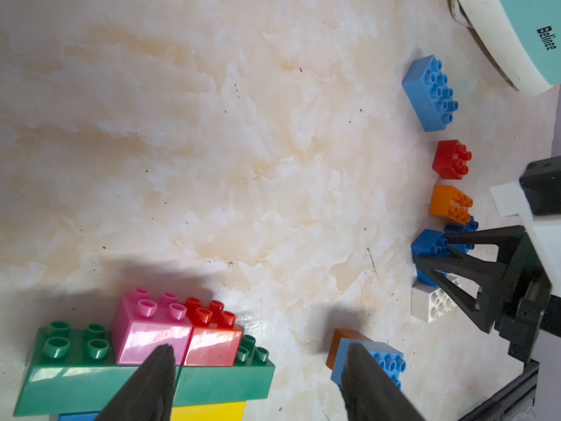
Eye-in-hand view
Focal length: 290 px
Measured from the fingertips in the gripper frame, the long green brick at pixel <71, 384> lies 7.6 cm left, 2.9 cm down and 1.1 cm forward.
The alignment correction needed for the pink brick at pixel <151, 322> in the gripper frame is 4.9 cm left and 2.0 cm down.
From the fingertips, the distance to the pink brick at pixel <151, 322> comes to 6.2 cm.
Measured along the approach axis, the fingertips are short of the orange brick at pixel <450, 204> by 21.3 cm.
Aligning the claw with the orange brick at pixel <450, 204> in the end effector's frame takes 21.2 cm right and 5.6 cm down.
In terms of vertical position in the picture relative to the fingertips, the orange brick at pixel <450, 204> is further up.
